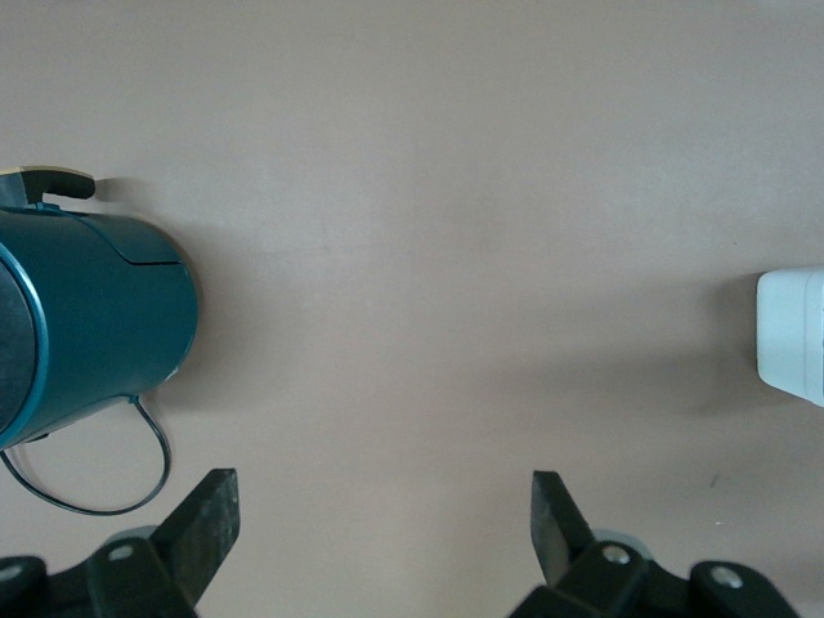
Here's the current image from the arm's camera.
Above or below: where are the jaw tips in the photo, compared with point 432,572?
In the photo, the jaw tips are above point 432,572.
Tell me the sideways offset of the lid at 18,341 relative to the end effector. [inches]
It comes to 12 in to the left.
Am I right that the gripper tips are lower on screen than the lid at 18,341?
Yes.
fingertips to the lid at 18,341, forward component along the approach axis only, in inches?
Roughly 9 in ahead of the tips.
